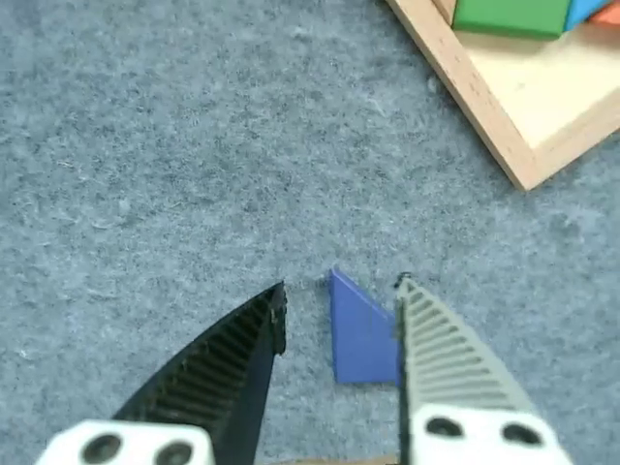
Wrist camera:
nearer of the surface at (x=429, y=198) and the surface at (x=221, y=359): The surface at (x=221, y=359).
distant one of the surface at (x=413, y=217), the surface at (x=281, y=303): The surface at (x=413, y=217).
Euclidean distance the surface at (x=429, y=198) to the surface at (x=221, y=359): 0.099 m.
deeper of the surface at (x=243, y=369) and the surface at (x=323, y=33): The surface at (x=323, y=33).
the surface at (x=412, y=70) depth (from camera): 0.152 m.
